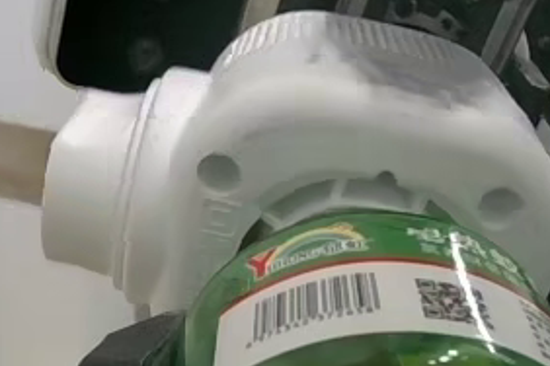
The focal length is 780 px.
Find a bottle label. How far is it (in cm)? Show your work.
Location: (387, 273)
Endpoints: (233, 295), (548, 316)
Size in the image = √((548 - 233)² + (316 - 295)²) = 316 px
Actual size ≈ 3.0 cm
Distance = focal length × actual size / size in the image = 780 × 3.0 / 316 = 7.4 cm
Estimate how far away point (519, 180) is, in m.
0.106
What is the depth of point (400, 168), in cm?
10.5
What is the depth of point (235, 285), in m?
0.078
